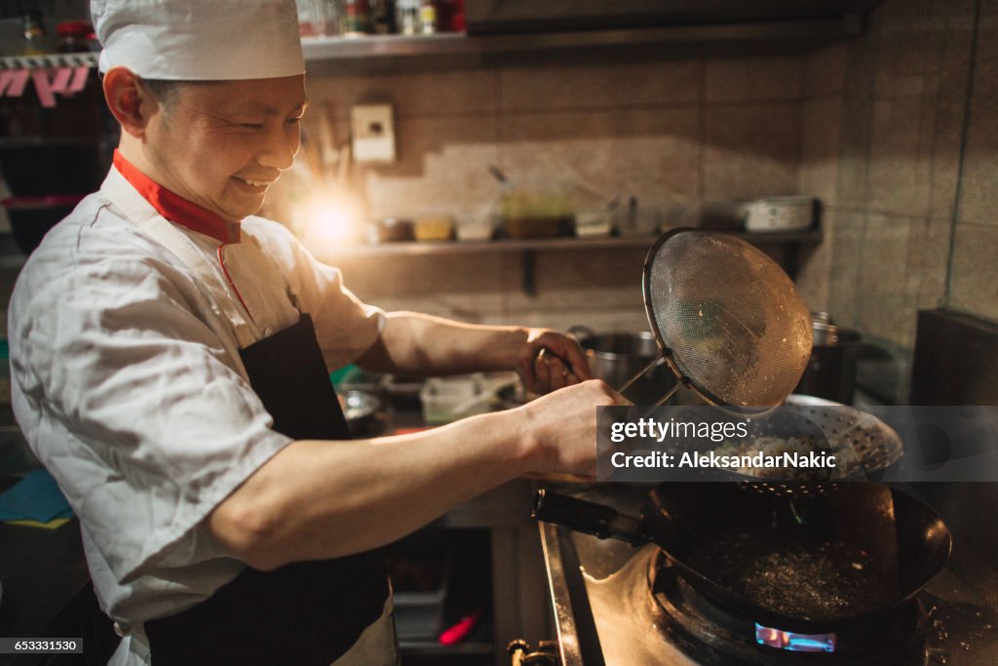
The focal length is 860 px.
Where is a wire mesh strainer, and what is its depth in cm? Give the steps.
Position in the image: (724, 319)
Edge pixels: (661, 237), (785, 399)
Size in the image = sqrt((785 - 661)^2 + (399 - 237)^2) = 204 px
Actual size: about 24.8 cm
Depth = focal length * actual size / size in the image = 860 * 24.8 / 204 = 104.5 cm
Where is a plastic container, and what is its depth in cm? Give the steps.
Position in the image: (454, 398)
Edge pixels: (422, 405), (491, 390)
Size in the image = sqrt((491 - 422)^2 + (405 - 390)^2) = 71 px
Actual size: about 14.2 cm
Depth = focal length * actual size / size in the image = 860 * 14.2 / 71 = 172.0 cm
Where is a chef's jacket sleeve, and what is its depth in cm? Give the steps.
Position in the image: (134, 406)
Edge pixels: (80, 267), (181, 534)
Size in the image = sqrt((181 - 80)^2 + (534 - 267)^2) = 285 px
Actual size: about 27.2 cm
Depth = focal length * actual size / size in the image = 860 * 27.2 / 285 = 82.1 cm
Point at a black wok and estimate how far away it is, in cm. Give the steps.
Position in the image: (780, 546)
Edge pixels: (534, 513), (941, 568)
Size in the image = sqrt((941 - 534)^2 + (568 - 513)^2) = 411 px
Actual size: about 54.7 cm
Depth = focal length * actual size / size in the image = 860 * 54.7 / 411 = 114.5 cm
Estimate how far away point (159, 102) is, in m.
0.923
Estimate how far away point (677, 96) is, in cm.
185.7
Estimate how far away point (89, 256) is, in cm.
85.7
